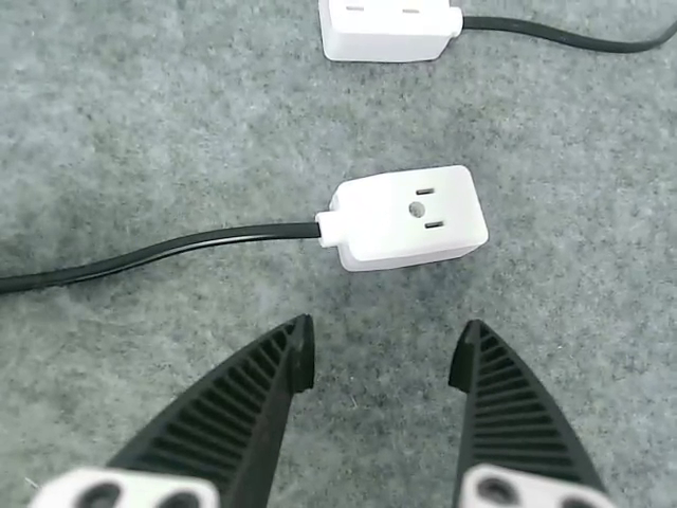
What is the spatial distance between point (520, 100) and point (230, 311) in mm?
151

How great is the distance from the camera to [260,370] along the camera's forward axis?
10.8cm

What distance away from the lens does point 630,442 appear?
0.574 ft

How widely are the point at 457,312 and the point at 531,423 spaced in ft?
0.30

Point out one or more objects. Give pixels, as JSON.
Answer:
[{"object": "black cord", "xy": [160, 255]}]

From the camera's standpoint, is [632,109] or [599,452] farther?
[632,109]

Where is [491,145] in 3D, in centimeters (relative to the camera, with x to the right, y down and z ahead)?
(5.9, -4.6, 19.8)

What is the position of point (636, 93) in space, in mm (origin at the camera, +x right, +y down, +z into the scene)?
(133, -75, 222)

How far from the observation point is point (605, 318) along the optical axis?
0.612ft

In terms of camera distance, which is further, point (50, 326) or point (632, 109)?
point (632, 109)

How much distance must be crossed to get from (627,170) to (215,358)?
187mm

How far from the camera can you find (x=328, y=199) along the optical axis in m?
0.18

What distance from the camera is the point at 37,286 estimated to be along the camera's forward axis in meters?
0.15

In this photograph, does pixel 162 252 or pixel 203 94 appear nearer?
pixel 162 252

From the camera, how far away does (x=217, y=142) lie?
0.17 meters

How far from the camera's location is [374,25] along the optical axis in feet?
0.59

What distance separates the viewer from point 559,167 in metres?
0.20

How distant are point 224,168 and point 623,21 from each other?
206 mm
